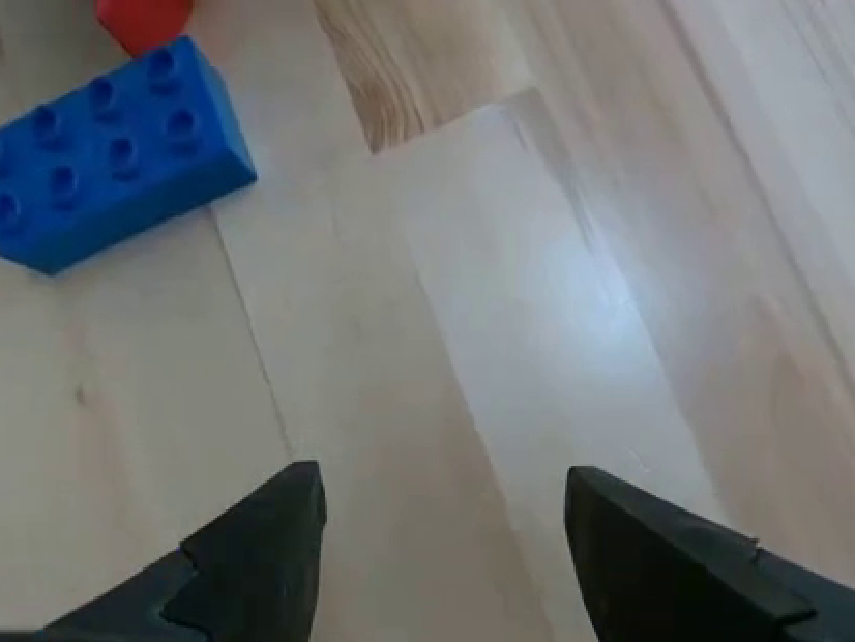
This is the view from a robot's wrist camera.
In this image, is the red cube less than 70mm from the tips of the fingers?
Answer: no
